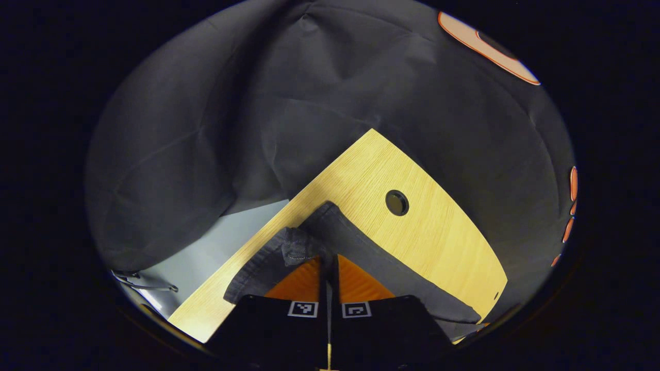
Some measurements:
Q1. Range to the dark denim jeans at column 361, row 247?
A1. approx. 23.5 centimetres

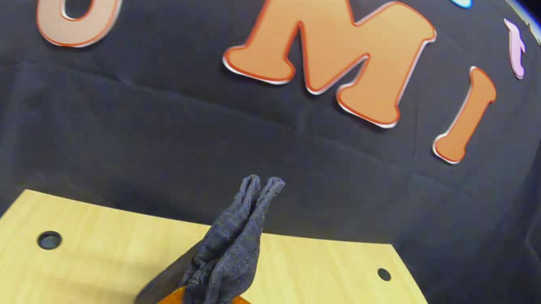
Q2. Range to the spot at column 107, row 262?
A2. approx. 38.5 centimetres

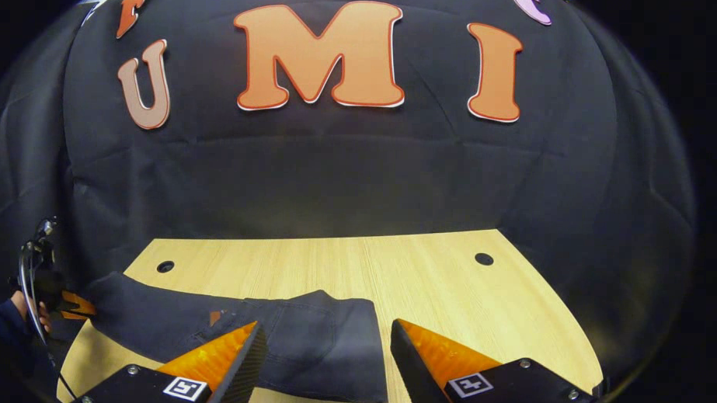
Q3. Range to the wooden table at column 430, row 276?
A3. approx. 54.7 centimetres

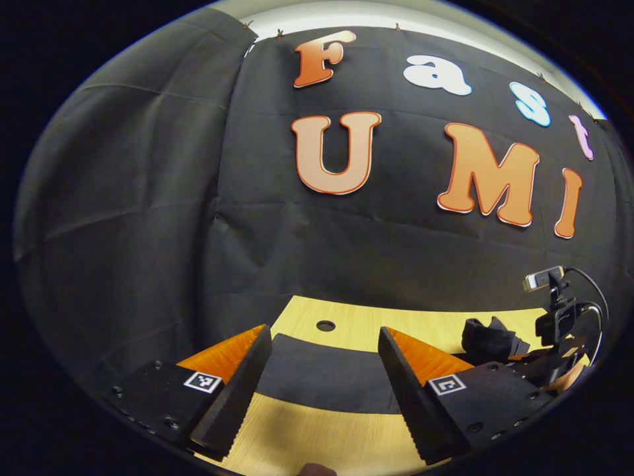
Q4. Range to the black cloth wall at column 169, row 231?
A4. approx. 53.1 centimetres

